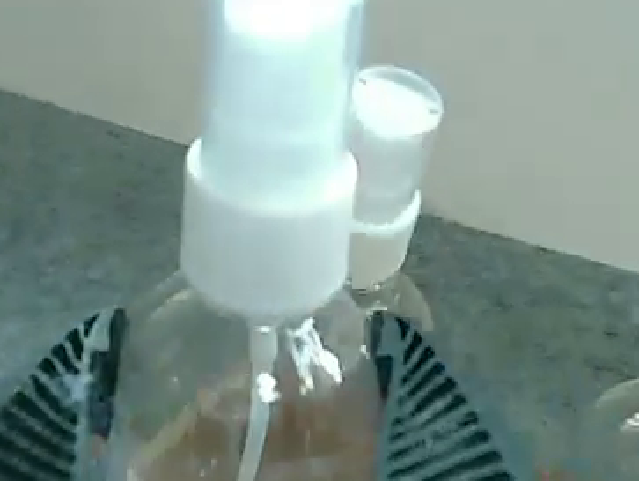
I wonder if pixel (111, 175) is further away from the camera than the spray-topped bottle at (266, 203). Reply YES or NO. YES
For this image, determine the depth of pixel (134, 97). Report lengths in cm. 43.1cm
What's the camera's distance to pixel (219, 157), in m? 0.100m
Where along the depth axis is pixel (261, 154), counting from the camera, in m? 0.097m
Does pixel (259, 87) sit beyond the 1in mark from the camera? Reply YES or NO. YES
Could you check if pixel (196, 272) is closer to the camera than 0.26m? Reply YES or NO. YES
